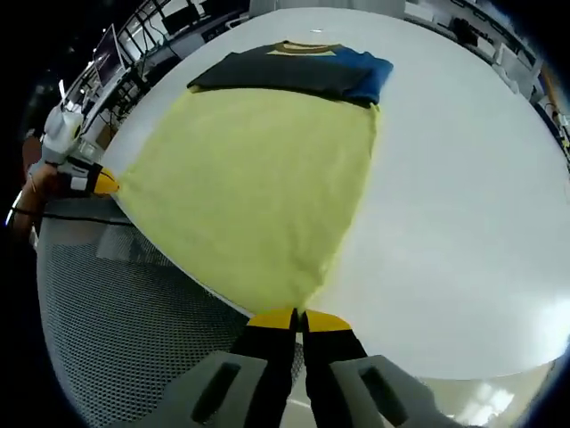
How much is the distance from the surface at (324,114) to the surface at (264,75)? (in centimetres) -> about 14.0 cm
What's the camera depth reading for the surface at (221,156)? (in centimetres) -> about 18.9 cm
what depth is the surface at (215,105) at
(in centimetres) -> about 22.3 cm
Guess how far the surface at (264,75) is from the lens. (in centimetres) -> about 22.2 cm
